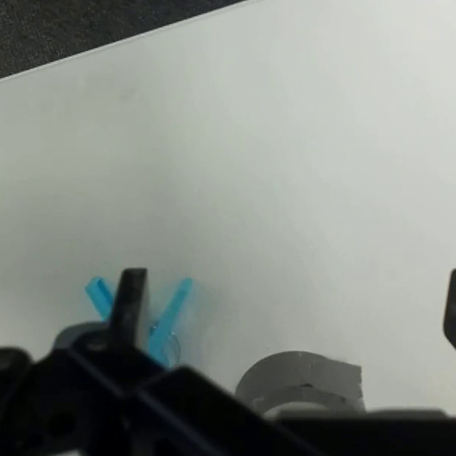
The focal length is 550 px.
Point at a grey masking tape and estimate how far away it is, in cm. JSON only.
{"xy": [294, 377], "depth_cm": 39.0}
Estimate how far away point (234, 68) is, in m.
0.383
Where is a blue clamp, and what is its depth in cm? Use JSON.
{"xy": [163, 341], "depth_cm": 43.5}
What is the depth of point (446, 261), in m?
0.396
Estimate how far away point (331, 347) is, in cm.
42.8
